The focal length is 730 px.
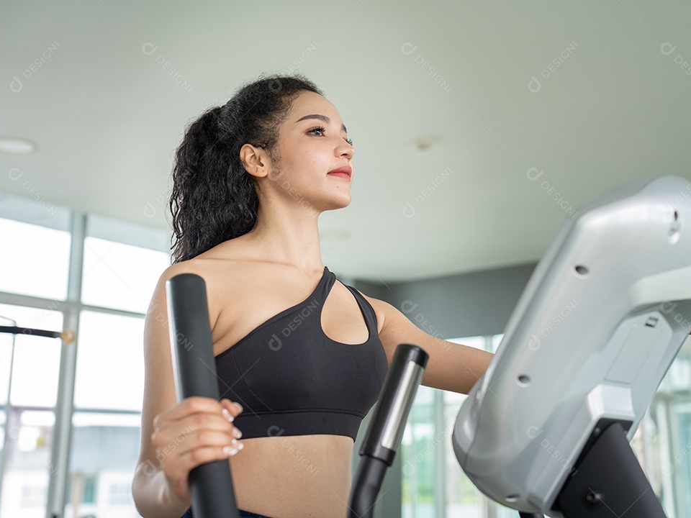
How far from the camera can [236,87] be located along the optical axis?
12.1 ft

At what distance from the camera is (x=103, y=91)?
147 inches

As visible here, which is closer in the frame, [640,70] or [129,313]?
[640,70]

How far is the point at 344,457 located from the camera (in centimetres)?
114

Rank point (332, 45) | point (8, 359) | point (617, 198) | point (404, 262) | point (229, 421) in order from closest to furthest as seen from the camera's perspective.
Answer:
point (617, 198) → point (229, 421) → point (332, 45) → point (8, 359) → point (404, 262)

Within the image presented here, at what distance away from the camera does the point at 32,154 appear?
4.55 metres

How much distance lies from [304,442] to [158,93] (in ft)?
10.1

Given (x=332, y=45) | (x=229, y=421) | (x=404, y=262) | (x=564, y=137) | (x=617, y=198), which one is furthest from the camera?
(x=404, y=262)

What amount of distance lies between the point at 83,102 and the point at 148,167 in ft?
3.14

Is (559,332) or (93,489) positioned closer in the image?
(559,332)

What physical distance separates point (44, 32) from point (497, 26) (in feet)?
6.48

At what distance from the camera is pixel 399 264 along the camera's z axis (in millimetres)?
7346

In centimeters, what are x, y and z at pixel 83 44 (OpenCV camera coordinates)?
(-118, -97, 332)

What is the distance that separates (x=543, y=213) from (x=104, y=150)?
3.24m

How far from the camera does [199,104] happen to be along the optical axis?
154 inches

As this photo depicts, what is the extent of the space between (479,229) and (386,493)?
3233mm

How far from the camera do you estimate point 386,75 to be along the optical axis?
358cm

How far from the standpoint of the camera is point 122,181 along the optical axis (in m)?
5.03

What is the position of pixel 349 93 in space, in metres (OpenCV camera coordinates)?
(0.02, -0.86, 3.79)

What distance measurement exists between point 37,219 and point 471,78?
3636 mm

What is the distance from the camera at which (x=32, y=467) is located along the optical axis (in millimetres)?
5394

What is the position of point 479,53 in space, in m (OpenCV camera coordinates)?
(0.62, -0.94, 3.34)

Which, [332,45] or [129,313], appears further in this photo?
[129,313]
